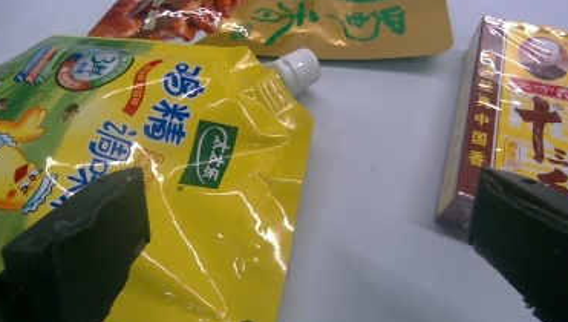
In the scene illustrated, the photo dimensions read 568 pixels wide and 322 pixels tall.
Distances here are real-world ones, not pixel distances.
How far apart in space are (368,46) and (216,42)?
0.10m

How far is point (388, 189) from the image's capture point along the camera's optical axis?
6.16 inches

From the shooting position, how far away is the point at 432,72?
0.20 meters

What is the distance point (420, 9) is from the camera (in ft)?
0.69

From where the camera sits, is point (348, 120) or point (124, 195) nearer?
point (124, 195)

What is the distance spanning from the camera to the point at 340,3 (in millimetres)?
223

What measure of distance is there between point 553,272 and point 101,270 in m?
0.09

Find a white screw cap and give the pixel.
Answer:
(296, 66)

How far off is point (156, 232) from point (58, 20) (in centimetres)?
21.1

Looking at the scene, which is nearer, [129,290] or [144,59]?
[129,290]

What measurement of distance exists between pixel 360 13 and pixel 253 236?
0.17 meters

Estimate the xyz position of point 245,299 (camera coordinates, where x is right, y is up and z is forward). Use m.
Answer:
(-0.014, -0.051, 0.122)

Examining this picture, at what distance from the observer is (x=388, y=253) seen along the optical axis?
0.461 feet

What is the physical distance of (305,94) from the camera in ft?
0.62

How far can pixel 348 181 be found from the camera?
160 mm

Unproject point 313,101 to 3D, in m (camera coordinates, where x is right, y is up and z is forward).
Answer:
(0.016, 0.033, 0.187)

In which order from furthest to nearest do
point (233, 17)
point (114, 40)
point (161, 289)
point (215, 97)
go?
point (233, 17) → point (114, 40) → point (215, 97) → point (161, 289)

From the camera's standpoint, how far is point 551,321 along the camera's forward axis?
0.07 m
